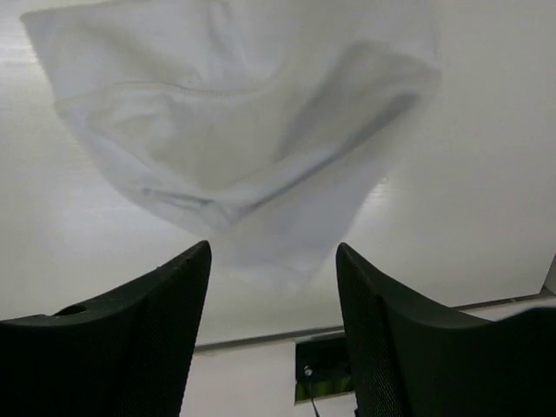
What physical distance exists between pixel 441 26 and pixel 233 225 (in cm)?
27.0

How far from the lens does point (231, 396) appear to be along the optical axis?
455 mm

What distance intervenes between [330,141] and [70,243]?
0.893 ft

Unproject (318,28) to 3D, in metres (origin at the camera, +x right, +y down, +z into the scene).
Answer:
(0.028, -0.150, 0.287)

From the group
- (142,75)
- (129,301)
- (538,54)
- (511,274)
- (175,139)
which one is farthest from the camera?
(511,274)

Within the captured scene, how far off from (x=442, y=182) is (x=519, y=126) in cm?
9.9

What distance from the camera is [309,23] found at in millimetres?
284

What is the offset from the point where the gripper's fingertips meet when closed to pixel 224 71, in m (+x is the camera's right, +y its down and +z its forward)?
(-0.046, -0.133, 0.139)

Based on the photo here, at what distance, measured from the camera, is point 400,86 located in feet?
1.05

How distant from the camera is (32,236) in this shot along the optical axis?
32.0 centimetres

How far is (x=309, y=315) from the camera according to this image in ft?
1.40

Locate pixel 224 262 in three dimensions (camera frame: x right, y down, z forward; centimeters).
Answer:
(-6.6, 6.1, 36.9)

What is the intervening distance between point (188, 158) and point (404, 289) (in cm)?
26.0

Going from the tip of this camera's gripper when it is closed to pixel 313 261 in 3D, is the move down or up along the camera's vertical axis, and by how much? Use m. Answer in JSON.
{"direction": "down", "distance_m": 0.044}

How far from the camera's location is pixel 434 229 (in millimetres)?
402

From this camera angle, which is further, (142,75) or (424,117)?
(424,117)

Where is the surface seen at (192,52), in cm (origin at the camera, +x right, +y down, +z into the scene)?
(-7.6, -12.6, 27.8)

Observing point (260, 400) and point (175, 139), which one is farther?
point (260, 400)

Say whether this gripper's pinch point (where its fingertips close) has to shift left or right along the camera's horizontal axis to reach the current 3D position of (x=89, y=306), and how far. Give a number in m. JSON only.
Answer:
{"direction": "left", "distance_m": 0.041}

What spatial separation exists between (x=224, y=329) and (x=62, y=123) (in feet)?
0.91

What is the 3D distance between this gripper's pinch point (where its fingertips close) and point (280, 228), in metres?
0.21

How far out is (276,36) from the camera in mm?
284

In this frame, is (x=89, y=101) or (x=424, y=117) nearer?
(x=89, y=101)

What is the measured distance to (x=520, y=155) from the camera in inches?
14.89

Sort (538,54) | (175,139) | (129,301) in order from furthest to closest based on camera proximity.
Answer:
1. (538,54)
2. (175,139)
3. (129,301)

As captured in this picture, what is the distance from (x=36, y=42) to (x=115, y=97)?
0.06 meters

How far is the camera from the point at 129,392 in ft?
0.24
